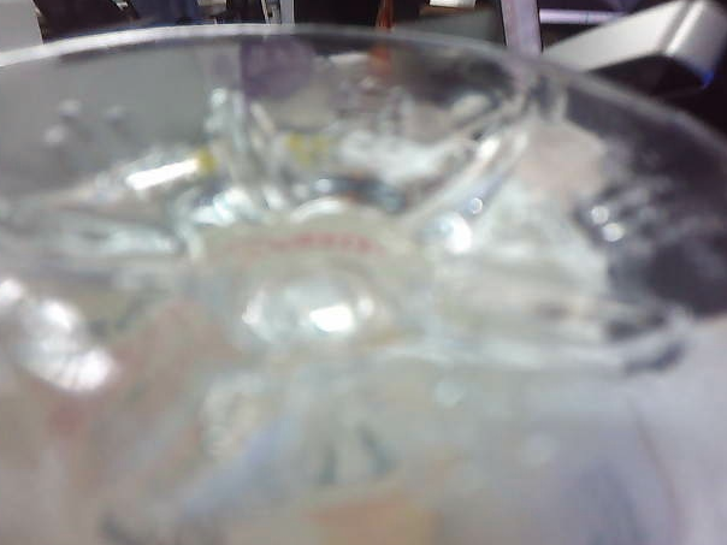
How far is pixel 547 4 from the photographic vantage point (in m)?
1.106

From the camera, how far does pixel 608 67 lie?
0.654 ft

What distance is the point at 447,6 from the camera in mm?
1151

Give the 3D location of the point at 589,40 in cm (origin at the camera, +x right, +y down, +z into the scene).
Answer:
(8.5, -8.7, 20.4)

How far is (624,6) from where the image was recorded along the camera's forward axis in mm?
1208

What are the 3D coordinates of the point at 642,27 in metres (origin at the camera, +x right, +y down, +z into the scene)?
(0.099, -0.088, 0.193)

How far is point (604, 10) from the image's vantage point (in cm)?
118.5

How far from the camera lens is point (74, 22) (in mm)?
1787

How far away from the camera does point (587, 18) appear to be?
1172 millimetres

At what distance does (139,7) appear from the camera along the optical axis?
266.5cm

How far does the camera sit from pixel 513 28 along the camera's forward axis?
0.810 metres

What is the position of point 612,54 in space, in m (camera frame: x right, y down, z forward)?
(0.091, -0.080, 0.198)
